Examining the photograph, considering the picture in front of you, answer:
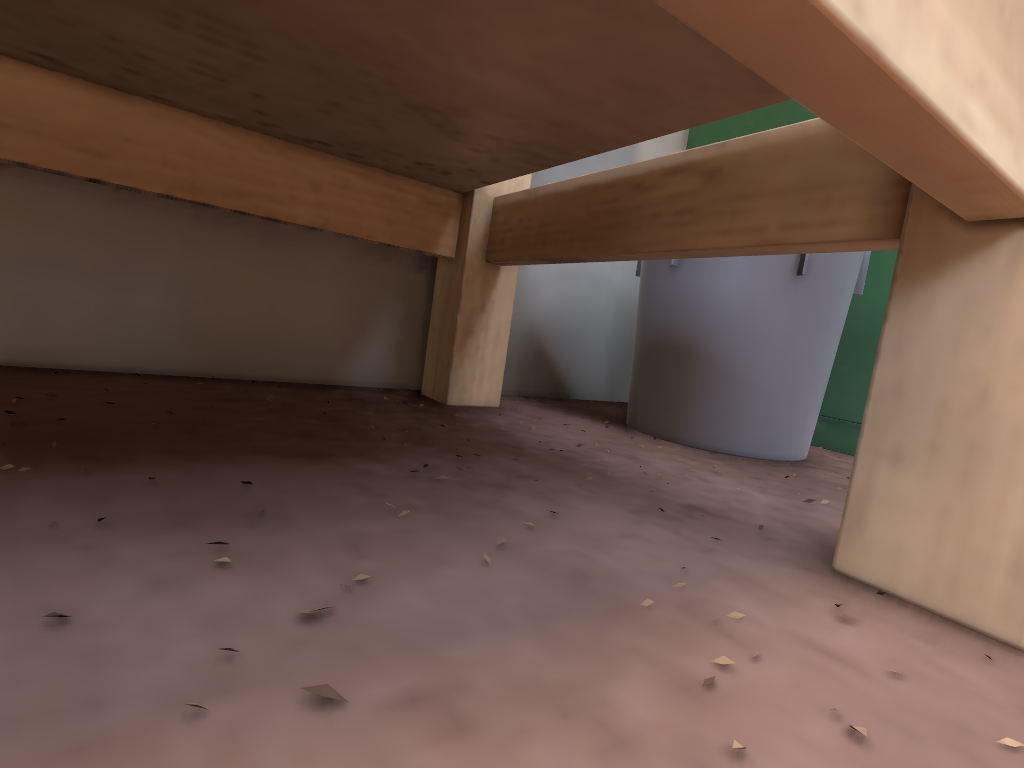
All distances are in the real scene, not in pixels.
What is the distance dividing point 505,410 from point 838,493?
1.084 feet

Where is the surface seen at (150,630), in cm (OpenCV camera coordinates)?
(-9.5, 6.5, 13.9)

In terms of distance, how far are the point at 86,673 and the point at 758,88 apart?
0.344m

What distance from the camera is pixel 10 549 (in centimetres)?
16.8

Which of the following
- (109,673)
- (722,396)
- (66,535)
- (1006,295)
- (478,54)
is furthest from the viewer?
(722,396)

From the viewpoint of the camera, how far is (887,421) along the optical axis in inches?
9.22

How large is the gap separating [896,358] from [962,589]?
9.6 cm

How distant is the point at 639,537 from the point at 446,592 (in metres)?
0.116

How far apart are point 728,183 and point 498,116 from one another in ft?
0.509

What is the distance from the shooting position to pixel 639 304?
1.985 ft

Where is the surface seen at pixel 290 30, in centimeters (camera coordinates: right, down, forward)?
(-11.6, -18.6, 27.9)

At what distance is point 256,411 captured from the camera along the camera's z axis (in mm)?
417

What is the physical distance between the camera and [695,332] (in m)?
0.525

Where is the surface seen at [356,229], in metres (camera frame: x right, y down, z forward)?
(-0.152, -0.151, 0.517)

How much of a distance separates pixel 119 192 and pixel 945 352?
2.022ft

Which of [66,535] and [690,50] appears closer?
[66,535]

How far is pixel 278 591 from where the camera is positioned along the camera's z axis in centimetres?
16.6

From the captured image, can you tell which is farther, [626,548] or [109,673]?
[626,548]

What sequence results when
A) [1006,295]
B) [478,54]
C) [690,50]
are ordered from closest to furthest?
[1006,295] → [690,50] → [478,54]

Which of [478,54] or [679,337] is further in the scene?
[679,337]

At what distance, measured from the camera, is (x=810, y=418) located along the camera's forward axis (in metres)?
0.536

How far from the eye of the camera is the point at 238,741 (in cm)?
10.8

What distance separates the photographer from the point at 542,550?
8.92 inches
